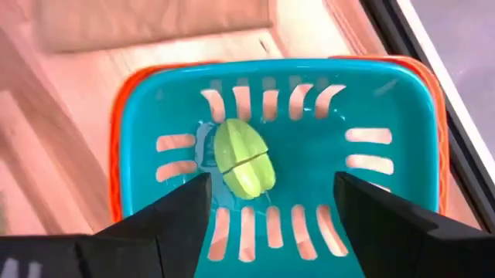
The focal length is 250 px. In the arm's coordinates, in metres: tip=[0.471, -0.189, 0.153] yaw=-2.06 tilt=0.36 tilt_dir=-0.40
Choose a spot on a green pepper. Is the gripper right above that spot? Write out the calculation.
Green pepper: at (240, 146)
Spot straight below the gripper: (269, 160)
Gap right in the picture ≈ -0.024 m
Gap up in the picture ≈ 0.012 m
Picture right, in the arm's axes = (cos(yaw), sin(yaw)) = (cos(-2.06), sin(-2.06)) = (-0.470, -0.883)
Picture up, in the arm's axes = (-sin(yaw), cos(yaw)) = (0.883, -0.470)
Move = gap right * picture right + gap up * picture up = -0.024 * (-0.470, -0.883) + 0.012 * (0.883, -0.470) = (0.022, 0.016) m
New position = tip + move = (0.471, -0.189) + (0.022, 0.016) = (0.493, -0.173) m
Distance to move = sqrt(0.022^2 + 0.016^2) = 0.027 m
Lined up (within 0.02 m)? 0.027 >= 0.02, so no
